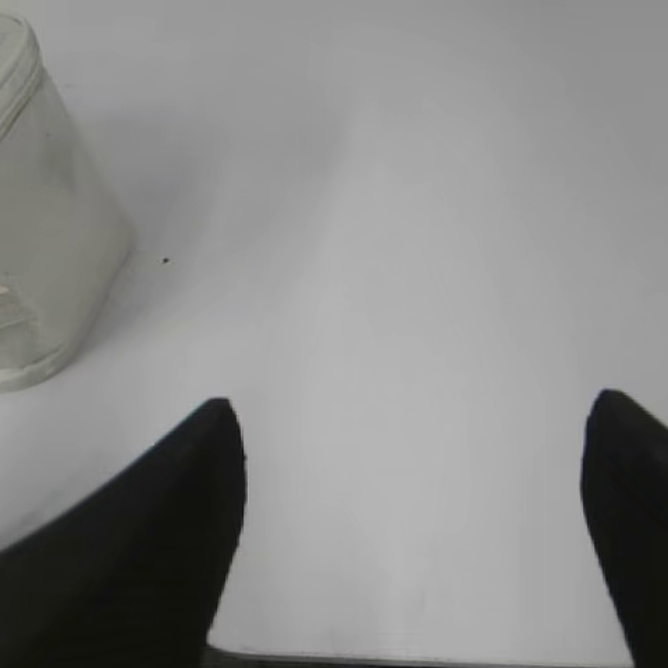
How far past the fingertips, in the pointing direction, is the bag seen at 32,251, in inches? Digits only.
9

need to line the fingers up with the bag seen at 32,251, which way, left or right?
left

